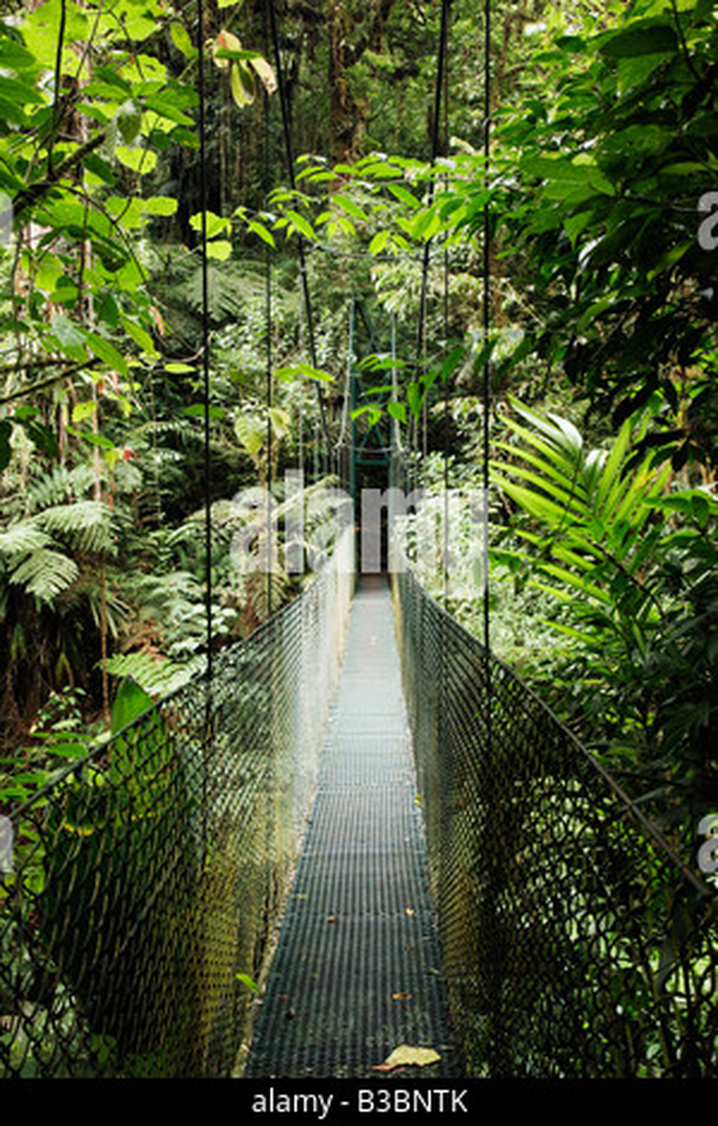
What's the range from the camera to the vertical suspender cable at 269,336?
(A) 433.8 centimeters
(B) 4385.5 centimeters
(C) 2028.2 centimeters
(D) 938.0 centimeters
(A) 433.8 centimeters
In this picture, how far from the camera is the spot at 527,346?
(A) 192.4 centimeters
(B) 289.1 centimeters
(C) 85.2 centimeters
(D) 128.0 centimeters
(B) 289.1 centimeters
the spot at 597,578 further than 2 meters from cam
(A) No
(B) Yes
(B) Yes
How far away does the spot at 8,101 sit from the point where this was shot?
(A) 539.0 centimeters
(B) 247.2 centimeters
(B) 247.2 centimeters
